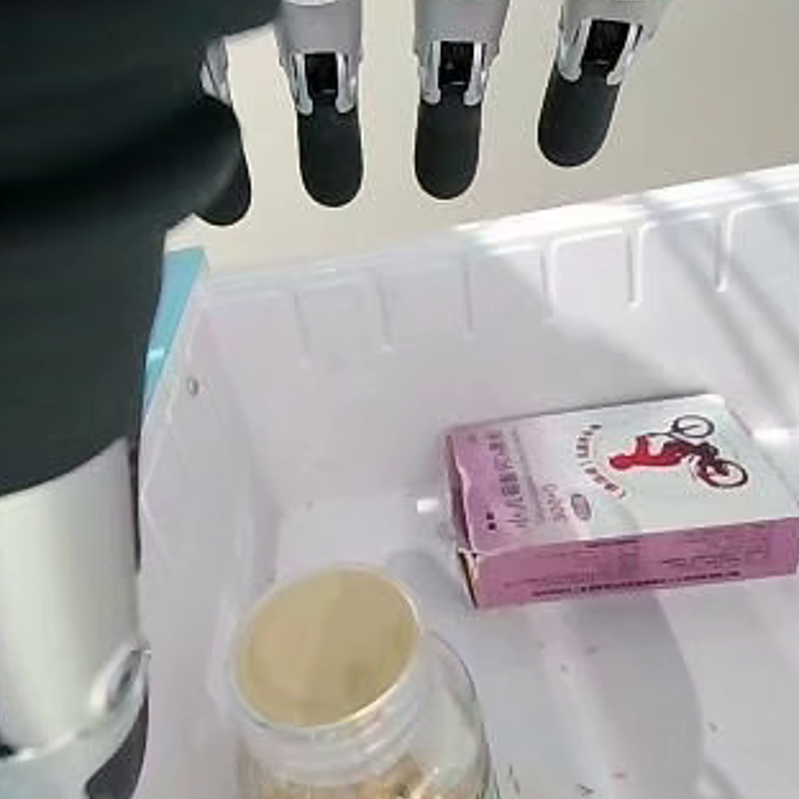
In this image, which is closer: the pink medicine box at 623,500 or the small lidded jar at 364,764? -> The small lidded jar
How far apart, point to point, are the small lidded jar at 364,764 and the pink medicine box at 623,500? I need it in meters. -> ~0.150 m
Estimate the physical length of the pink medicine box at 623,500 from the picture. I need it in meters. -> ~0.112 m
